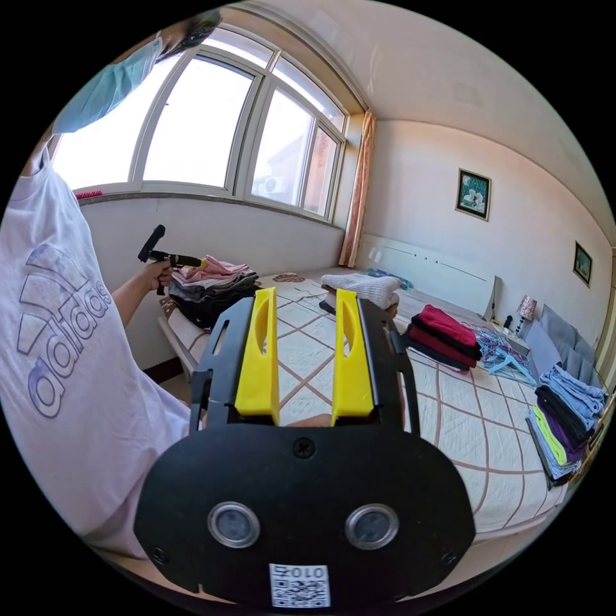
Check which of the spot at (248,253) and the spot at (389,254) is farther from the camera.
spot at (389,254)

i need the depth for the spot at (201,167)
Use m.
0.90

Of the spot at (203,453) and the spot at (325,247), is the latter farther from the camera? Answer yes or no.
yes

